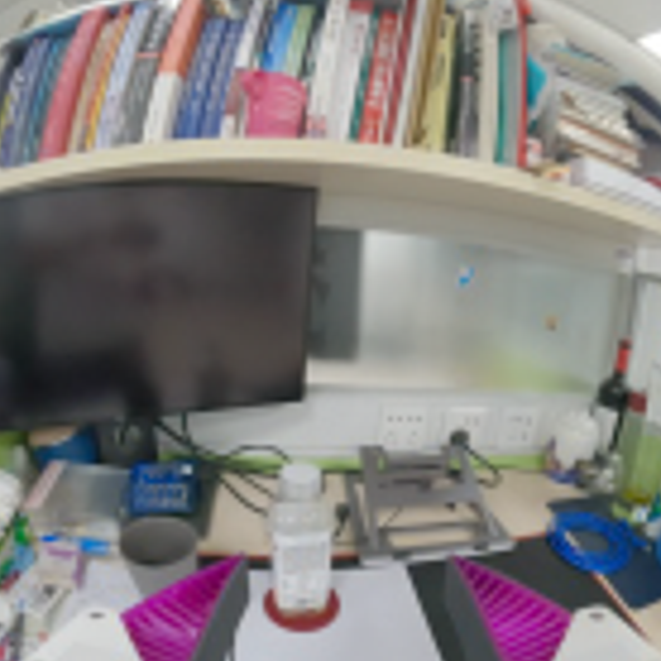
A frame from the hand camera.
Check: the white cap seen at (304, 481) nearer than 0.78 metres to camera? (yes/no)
Yes.
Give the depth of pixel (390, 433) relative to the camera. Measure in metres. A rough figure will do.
0.69 metres, roughly.
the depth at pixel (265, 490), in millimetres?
That's 619 millimetres.
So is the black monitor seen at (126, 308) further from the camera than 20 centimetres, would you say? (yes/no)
Yes.
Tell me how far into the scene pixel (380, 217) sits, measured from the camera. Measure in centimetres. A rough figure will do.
Close to 64 centimetres.
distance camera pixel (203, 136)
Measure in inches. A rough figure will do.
18 inches or so.
